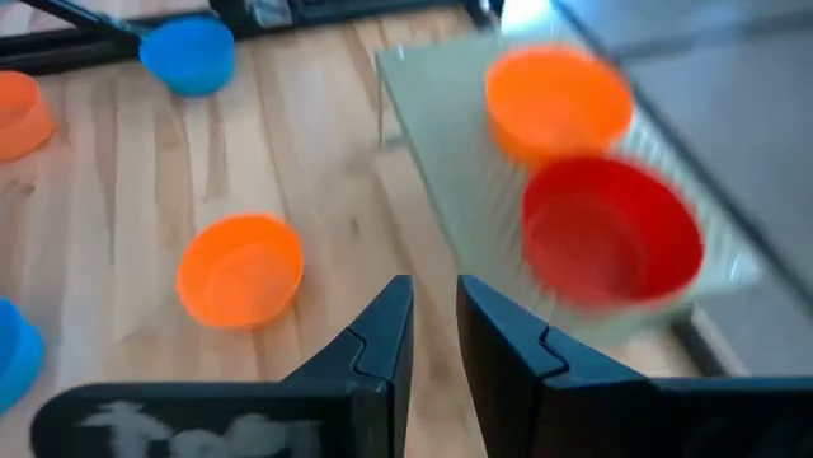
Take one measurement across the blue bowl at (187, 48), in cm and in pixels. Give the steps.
True size ≈ 12.0 cm
Edges: (140, 56), (234, 56)
Size in pixels = 234 - 140 = 94 px
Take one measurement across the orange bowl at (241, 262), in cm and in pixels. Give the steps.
True size ≈ 11.2 cm
Edges: (240, 215), (240, 326)
Size in pixels = 326 - 215 = 111 px
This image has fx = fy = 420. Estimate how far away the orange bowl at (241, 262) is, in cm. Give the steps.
Depth = focal length · true size / size in pixels = 420 · 11.2 / 111 = 42.4 cm
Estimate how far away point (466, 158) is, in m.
0.356
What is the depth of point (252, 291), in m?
0.427
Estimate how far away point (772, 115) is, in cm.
185.1
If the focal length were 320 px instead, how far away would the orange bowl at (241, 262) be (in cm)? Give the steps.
Depth = focal length · true size / size in pixels = 320 · 11.2 / 111 = 32.3 cm
